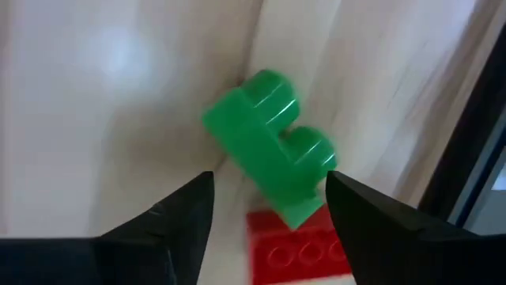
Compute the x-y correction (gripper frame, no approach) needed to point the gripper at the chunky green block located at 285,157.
0.00 metres right and 0.01 metres up

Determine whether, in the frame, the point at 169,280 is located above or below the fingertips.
below

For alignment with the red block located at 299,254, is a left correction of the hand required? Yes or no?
no

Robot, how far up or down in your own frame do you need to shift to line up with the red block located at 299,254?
0.05 metres down

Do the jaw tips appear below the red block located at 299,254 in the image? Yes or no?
no

